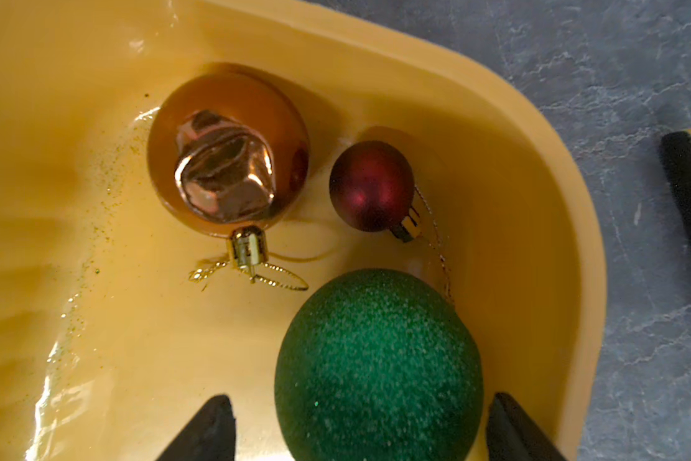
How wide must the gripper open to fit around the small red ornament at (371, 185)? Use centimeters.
~2.6 cm.
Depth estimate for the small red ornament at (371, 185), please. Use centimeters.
~12.3 cm.
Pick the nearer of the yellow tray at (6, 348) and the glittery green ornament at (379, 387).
The glittery green ornament.
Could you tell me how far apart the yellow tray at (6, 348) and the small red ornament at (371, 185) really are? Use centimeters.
~12.4 cm.
